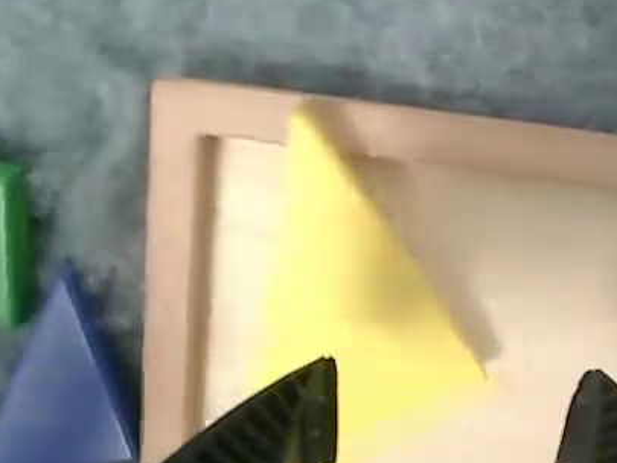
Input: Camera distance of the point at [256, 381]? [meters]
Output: 0.157 meters
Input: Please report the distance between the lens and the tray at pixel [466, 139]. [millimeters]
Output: 134 millimeters
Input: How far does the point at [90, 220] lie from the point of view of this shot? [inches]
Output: 6.3 inches
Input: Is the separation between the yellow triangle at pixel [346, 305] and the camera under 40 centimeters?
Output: yes
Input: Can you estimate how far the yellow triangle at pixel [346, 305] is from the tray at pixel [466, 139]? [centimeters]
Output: 4.3 centimeters
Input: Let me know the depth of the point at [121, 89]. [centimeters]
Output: 15.3 centimeters
